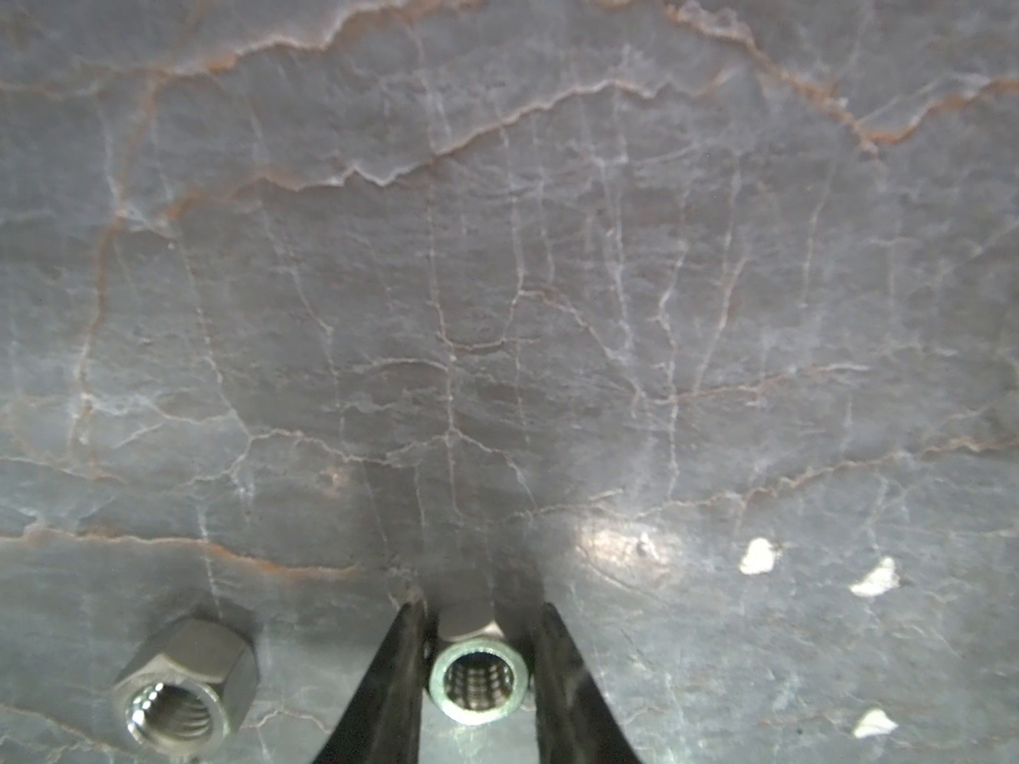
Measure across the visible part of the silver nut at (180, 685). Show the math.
Physical span ≈ 2.5 cm
Edges: (135, 655), (239, 725)
Span in pixels = √((239 − 135)² + (725 − 655)²) = 125 px
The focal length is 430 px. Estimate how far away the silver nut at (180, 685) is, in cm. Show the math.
Distance = focal length × physical span ÷ span in pixels = 430 × 2.5 ÷ 125 = 8.6 cm
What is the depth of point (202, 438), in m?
0.081
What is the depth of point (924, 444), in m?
0.086
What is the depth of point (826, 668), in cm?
9.9
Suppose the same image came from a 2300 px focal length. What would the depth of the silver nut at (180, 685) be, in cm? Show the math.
Distance = focal length × physical span ÷ span in pixels = 2300 × 2.5 ÷ 125 = 46.0 cm
